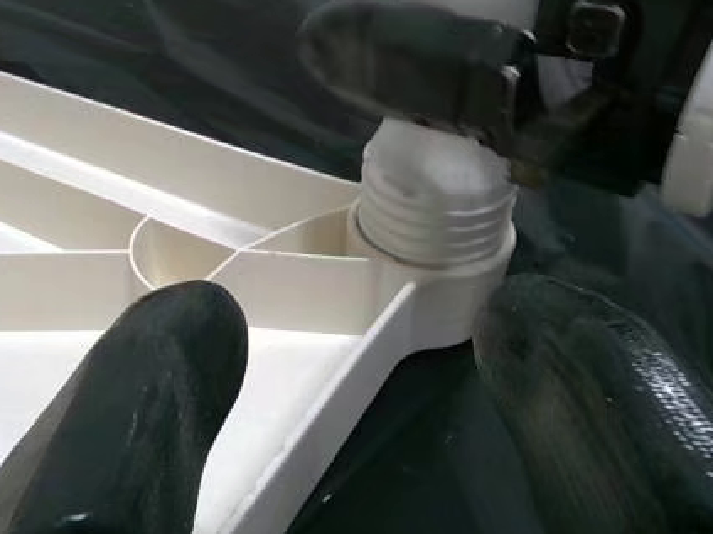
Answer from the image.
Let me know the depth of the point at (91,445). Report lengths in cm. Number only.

6

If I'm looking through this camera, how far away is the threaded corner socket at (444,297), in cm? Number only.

22

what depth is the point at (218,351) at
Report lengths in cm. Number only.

9

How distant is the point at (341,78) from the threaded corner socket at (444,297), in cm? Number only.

8

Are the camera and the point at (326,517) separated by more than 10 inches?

no

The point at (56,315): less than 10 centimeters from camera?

no

